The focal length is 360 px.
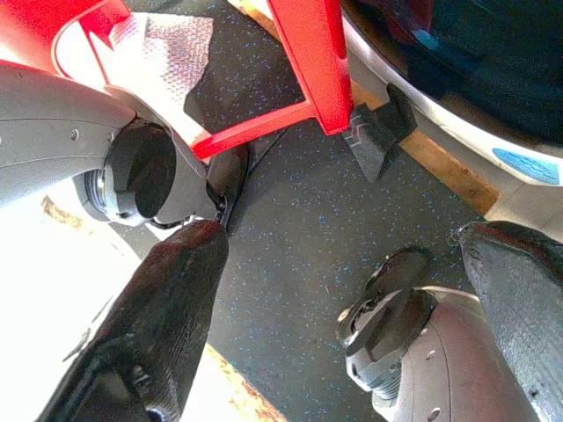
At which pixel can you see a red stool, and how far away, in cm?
[308, 61], 36.5 cm

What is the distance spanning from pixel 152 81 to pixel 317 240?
16.44 inches

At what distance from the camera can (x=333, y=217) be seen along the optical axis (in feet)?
1.973

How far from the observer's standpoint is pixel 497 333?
87 mm

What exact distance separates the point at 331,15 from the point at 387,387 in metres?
0.307

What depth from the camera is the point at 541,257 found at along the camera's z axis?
0.071 m

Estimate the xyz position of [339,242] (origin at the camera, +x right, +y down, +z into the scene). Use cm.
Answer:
(9.9, 5.9, 60.1)

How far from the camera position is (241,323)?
64.4 centimetres

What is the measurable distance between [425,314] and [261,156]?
447 millimetres

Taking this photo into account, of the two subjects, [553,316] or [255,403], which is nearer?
[553,316]

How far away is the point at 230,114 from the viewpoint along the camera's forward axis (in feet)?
2.069

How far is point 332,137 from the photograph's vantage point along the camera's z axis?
0.594 meters

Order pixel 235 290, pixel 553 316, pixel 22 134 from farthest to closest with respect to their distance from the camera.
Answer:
pixel 235 290 → pixel 22 134 → pixel 553 316

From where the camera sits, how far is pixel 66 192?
0.840 ft

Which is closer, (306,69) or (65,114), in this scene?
(65,114)

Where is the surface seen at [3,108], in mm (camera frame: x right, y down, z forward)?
(-126, -45, 161)

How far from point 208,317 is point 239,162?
0.531m

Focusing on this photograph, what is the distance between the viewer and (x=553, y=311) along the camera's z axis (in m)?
0.066
